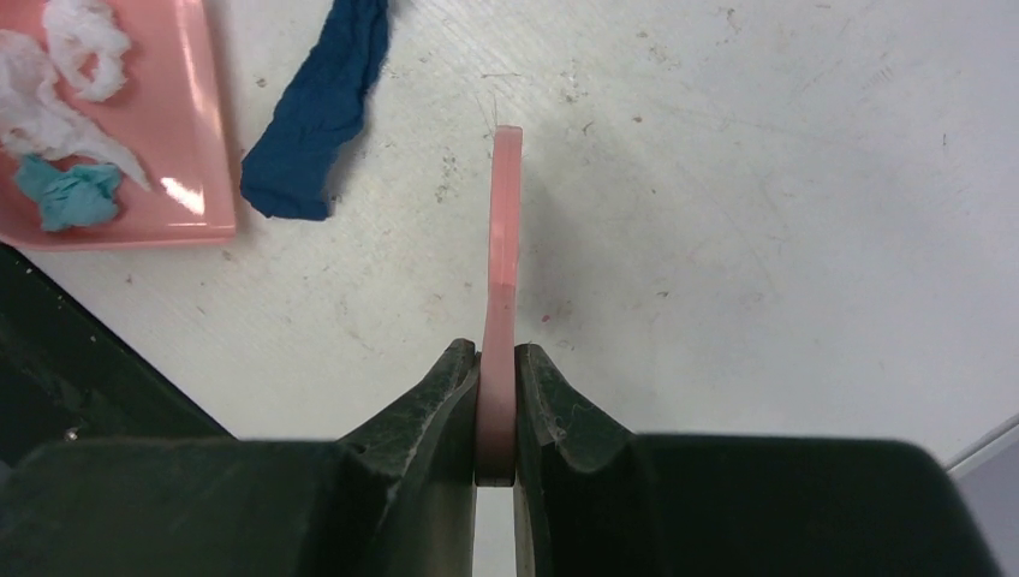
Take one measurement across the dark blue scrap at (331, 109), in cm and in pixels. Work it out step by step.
Physical size ≈ 4.8 cm
Opposite edges: (285, 91), (363, 122)
Apparent size = √((363 - 285)² + (122 - 91)²) = 84 px
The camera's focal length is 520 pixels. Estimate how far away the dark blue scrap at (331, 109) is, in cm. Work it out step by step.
Depth = focal length · physical size / apparent size = 520 · 4.8 / 84 = 29.7 cm
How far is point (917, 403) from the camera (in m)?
0.337
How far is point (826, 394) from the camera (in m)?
0.337
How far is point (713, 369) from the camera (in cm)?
33.6
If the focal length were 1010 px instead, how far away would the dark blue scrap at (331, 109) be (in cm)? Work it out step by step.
Depth = focal length · physical size / apparent size = 1010 · 4.8 / 84 = 57.7 cm
